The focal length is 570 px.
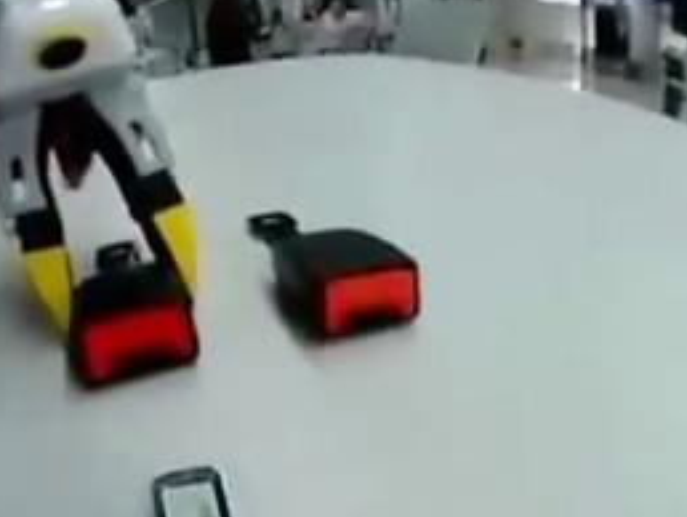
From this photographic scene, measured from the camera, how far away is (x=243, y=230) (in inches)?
14.39

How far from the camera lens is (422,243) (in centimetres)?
34.3

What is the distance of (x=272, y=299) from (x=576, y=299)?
161mm

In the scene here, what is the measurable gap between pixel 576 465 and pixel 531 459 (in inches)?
0.69

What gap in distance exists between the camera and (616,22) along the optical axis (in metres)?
5.047

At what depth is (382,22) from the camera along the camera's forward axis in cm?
563.9

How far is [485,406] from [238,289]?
14.3 cm

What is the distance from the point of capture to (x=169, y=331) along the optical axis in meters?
0.215

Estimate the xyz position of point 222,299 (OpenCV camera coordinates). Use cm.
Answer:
(-6.0, 2.0, 27.8)

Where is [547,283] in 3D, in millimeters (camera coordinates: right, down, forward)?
(113, 8, 300)

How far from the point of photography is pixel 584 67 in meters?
5.401

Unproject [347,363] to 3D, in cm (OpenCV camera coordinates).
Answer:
(0.2, 4.2, 22.7)

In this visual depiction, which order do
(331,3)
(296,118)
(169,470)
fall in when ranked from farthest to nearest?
(331,3) > (296,118) > (169,470)

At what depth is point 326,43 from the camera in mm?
5559

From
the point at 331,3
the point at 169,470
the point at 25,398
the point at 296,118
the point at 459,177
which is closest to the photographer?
the point at 169,470

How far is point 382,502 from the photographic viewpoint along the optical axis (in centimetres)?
16.1

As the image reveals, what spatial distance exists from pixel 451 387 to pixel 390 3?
6.377 meters

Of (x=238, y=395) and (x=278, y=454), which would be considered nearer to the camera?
(x=278, y=454)

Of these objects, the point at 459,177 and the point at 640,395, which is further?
the point at 459,177

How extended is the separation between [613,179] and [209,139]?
0.437 meters

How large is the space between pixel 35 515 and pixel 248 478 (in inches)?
2.88

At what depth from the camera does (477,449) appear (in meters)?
0.183

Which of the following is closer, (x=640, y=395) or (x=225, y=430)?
(x=225, y=430)
